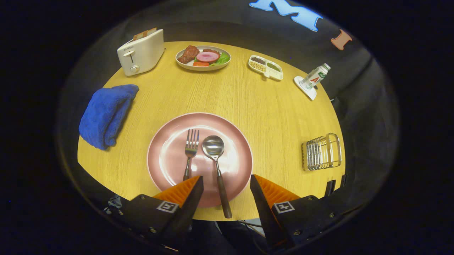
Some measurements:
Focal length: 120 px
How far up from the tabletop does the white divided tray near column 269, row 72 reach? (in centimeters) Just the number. 1.9
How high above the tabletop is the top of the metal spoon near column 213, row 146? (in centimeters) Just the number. 3.6
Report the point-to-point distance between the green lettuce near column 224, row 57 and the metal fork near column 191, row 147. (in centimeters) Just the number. 38.3
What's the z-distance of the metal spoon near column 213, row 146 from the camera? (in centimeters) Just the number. 22.2
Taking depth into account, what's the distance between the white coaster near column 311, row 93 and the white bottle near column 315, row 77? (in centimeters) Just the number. 10.7
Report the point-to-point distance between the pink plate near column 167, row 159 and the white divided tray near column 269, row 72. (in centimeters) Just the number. 47.3
